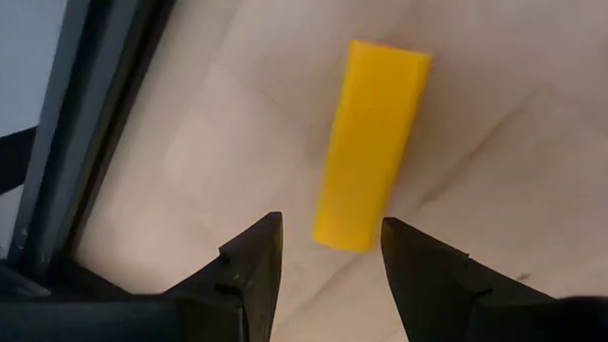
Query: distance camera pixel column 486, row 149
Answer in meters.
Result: 0.113 m
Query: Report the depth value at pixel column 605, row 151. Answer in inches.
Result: 4.2 in
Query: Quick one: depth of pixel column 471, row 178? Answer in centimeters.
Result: 11.9 cm
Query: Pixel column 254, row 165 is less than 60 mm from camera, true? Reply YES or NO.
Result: NO
